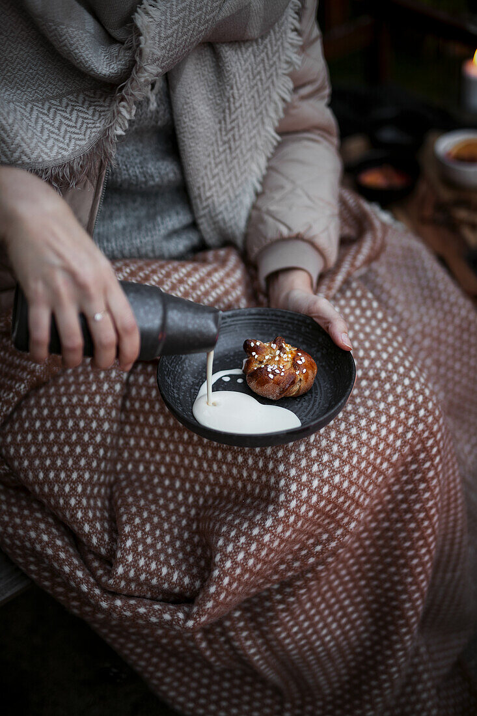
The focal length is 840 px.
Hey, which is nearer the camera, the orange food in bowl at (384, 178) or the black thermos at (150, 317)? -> the black thermos
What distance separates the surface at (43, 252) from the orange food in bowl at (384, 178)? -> about 0.916 metres
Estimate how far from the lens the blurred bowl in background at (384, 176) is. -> about 1.502 metres
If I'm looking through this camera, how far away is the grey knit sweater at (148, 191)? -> about 1.003 metres
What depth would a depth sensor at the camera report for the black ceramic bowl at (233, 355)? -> about 0.948 metres
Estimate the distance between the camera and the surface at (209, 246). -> about 1.062 metres
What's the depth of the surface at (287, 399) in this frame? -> about 0.892 metres
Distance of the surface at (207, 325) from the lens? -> about 0.786 metres
